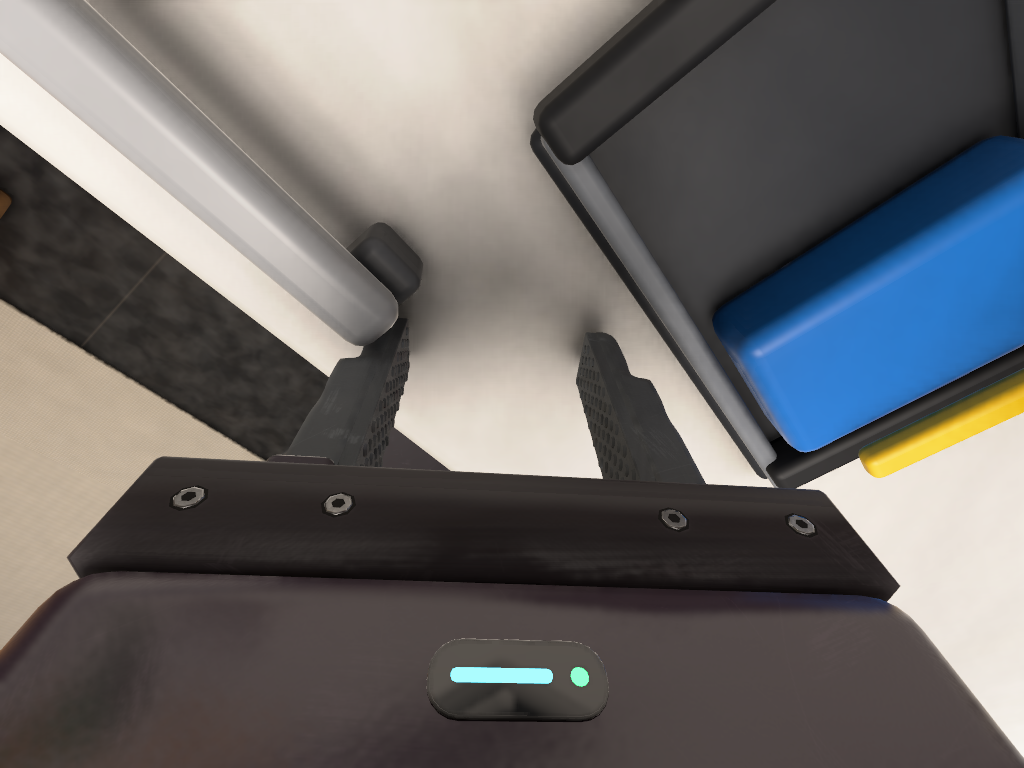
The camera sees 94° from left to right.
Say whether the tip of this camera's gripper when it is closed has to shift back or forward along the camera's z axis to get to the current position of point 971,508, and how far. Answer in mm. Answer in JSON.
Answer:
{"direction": "forward", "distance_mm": 89}

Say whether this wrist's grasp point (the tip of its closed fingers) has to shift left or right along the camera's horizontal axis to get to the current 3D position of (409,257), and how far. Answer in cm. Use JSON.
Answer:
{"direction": "left", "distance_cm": 2.4}

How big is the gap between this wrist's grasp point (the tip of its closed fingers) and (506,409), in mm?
33

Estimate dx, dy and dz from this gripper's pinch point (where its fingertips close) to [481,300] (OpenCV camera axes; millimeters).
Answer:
(-5, -17, -3)

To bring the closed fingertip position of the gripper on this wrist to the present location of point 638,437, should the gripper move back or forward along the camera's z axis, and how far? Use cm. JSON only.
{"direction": "back", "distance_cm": 5.1}

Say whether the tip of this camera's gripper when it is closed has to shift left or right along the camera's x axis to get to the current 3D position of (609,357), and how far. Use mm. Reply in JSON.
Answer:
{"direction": "right", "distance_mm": 35}

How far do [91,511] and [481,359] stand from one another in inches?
60.39

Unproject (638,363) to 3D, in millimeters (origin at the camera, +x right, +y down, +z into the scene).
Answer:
(48, -8, 181)

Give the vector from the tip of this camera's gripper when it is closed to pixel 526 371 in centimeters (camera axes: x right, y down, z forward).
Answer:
(1.1, 0.7, 1.5)

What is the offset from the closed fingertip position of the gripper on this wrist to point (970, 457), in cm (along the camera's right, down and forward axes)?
(22.5, 4.7, 6.5)

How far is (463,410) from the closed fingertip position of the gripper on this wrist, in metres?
0.04

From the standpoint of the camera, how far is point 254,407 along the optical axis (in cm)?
108.8

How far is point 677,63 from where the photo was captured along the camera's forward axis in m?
0.10

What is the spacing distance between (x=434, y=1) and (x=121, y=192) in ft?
0.33

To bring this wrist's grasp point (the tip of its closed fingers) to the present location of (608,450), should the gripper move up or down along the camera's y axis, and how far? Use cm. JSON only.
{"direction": "down", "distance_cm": 2.9}

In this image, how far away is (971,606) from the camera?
0.32 meters

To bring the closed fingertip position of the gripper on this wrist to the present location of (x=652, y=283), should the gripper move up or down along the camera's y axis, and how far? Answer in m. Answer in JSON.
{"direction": "up", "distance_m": 0.018}

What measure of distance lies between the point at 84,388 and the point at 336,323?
1237 millimetres

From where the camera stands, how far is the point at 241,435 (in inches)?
44.56

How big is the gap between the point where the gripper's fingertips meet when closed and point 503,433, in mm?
45
